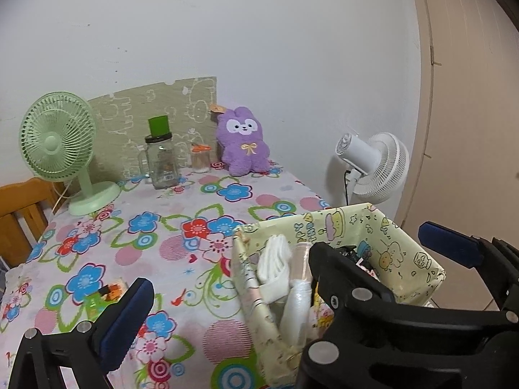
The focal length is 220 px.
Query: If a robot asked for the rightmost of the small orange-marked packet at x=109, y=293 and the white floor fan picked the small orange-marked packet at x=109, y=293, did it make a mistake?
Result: yes
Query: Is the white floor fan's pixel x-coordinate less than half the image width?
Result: no
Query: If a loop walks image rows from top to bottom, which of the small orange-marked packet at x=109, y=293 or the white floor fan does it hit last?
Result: the small orange-marked packet
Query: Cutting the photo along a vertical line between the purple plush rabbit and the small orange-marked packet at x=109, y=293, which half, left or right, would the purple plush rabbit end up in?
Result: right
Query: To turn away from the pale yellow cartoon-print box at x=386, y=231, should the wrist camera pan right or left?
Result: left
